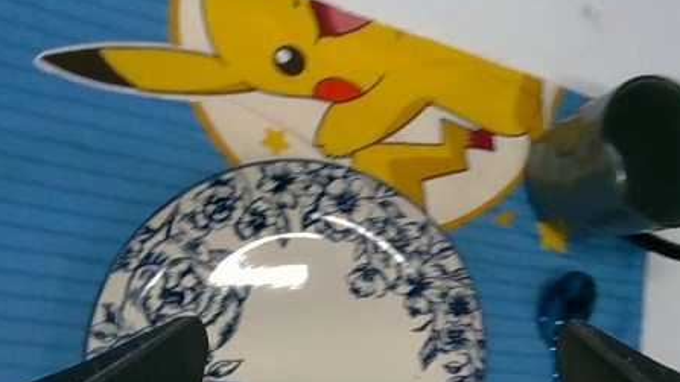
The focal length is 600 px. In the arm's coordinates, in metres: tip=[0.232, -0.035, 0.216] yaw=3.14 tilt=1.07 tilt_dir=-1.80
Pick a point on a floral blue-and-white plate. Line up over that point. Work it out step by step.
Floral blue-and-white plate: pixel (333, 297)
Spot straight below the gripper: (262, 337)
Gap right in the image ~ 0.039 m
Gap up in the image ~ 0.023 m
Image right, in the arm's axes = (cos(yaw), sin(yaw)) = (cos(3.14), sin(3.14)) = (-1.000, 0.002)
Image up, in the arm's axes = (-sin(yaw), cos(yaw)) = (-0.002, -1.000)
Move = gap right * image right + gap up * image up = 0.039 * (-1.000, 0.002) + 0.023 * (-0.002, -1.000) = (-0.039, -0.023) m
Target = tip + move = (0.232, -0.035) + (-0.039, -0.023) = (0.193, -0.058) m
Length of the move = sqrt((-0.039)**2 + (-0.023)**2) = 0.045 m
Lined up before the move (within 0.02 m)? 0.045 >= 0.02, so no
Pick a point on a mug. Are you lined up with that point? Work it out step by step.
Mug: pixel (610, 165)
Spot straight below the gripper: (262, 337)
Gap right in the image ~ 0.169 m
Gap up in the image ~ 0.092 m
Image right, in the arm's axes = (cos(yaw), sin(yaw)) = (cos(3.14), sin(3.14)) = (-1.000, 0.002)
Image up, in the arm's axes = (-sin(yaw), cos(yaw)) = (-0.002, -1.000)
Move = gap right * image right + gap up * image up = 0.169 * (-1.000, 0.002) + 0.092 * (-0.002, -1.000) = (-0.169, -0.092) m
Target = tip + move = (0.232, -0.035) + (-0.169, -0.092) = (0.063, -0.127) m
Length of the move = sqrt((-0.169)**2 + (-0.092)**2) = 0.192 m
Lined up (within 0.02 m)? 0.192 >= 0.02, so no
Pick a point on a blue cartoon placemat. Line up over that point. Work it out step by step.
Blue cartoon placemat: pixel (52, 154)
Spot straight below the gripper: (262, 337)
Gap right in the image ~ -0.109 m
Gap up in the image ~ 0.092 m
Image right, in the arm's axes = (cos(yaw), sin(yaw)) = (cos(3.14), sin(3.14)) = (-1.000, 0.002)
Image up, in the arm's axes = (-sin(yaw), cos(yaw)) = (-0.002, -1.000)
Move = gap right * image right + gap up * image up = -0.109 * (-1.000, 0.002) + 0.092 * (-0.002, -1.000) = (0.109, -0.092) m
Target = tip + move = (0.232, -0.035) + (0.109, -0.092) = (0.341, -0.127) m
Length of the move = sqrt(0.109**2 + (-0.092)**2) = 0.143 m
Lined up before the move (within 0.02 m)? 0.143 >= 0.02, so no
